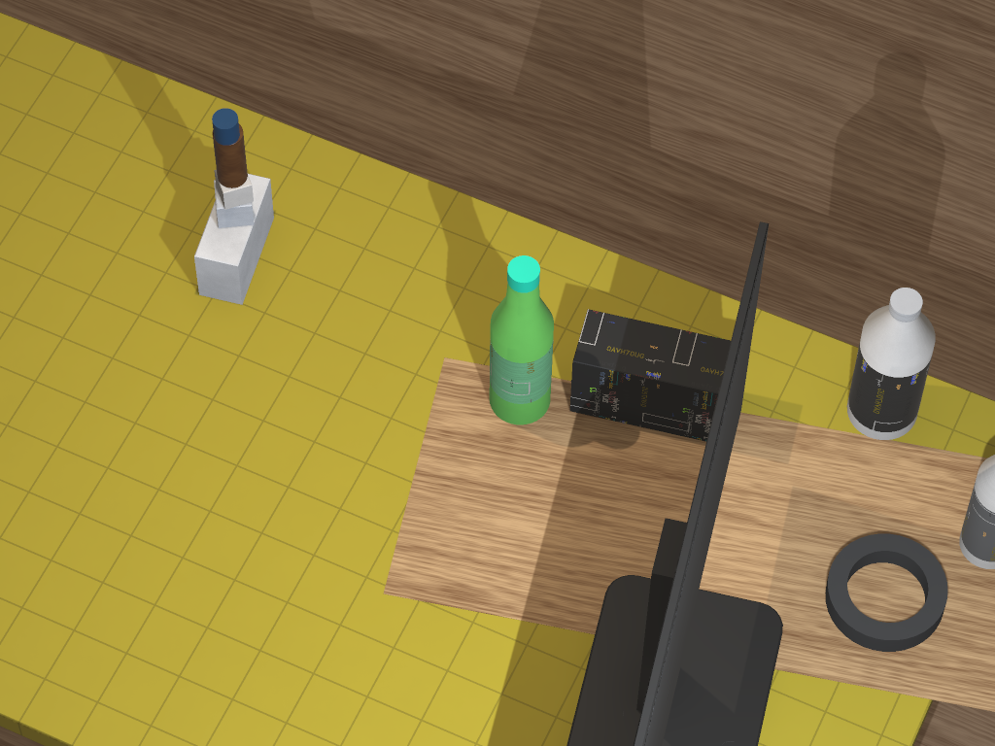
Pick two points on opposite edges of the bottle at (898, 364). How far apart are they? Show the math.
Physical span ≈ 6.6 cm
Opposite edges: (857, 356), (927, 371)
Span in the image = √((927 - 857)² + (371 - 356)²) = 72 px
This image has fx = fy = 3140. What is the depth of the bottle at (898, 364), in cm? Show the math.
Distance = focal length × physical span / span in the image = 3140 × 6.6 / 72 = 287.8 cm
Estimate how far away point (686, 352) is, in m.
2.998
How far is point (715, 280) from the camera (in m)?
4.030
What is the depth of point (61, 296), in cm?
313.6
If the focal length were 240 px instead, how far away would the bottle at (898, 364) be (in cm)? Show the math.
Distance = focal length × physical span / span in the image = 240 × 6.6 / 72 = 22.0 cm
